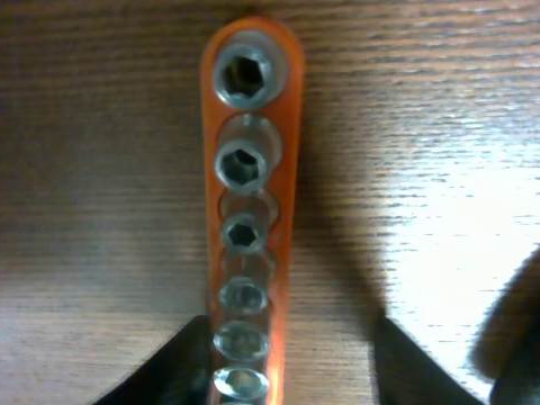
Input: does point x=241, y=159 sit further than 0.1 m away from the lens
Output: No.
